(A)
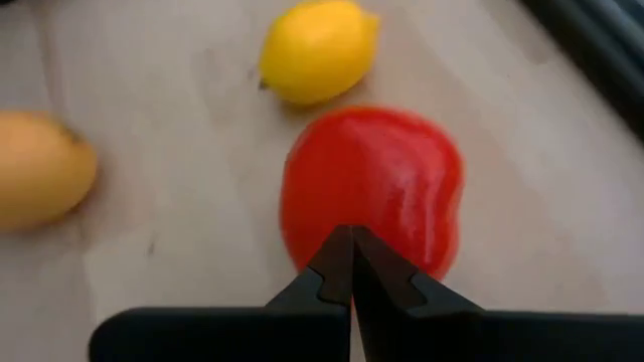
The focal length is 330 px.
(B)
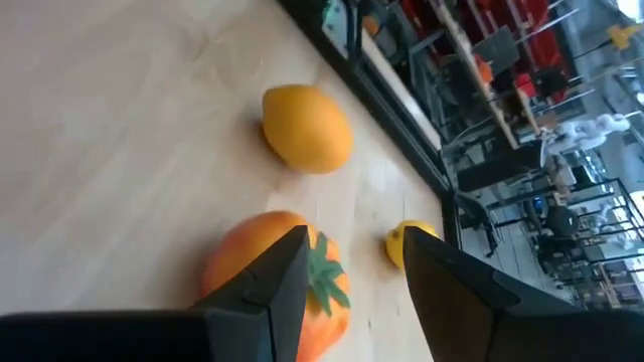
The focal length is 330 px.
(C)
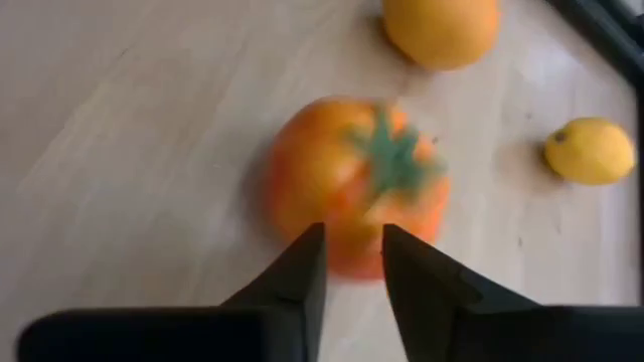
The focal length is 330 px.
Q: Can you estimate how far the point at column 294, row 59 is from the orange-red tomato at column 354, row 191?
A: Roughly 105 mm.
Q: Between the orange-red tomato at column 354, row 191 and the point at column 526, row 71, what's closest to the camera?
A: The orange-red tomato at column 354, row 191.
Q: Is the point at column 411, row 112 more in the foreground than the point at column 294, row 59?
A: No.
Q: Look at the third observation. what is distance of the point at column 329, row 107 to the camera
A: Roughly 131 mm.
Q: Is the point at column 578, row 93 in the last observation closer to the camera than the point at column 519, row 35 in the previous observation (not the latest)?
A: Yes.
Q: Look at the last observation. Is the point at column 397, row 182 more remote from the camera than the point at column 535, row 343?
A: Yes.
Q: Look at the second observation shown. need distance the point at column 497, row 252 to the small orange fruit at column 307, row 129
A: Roughly 4303 mm.
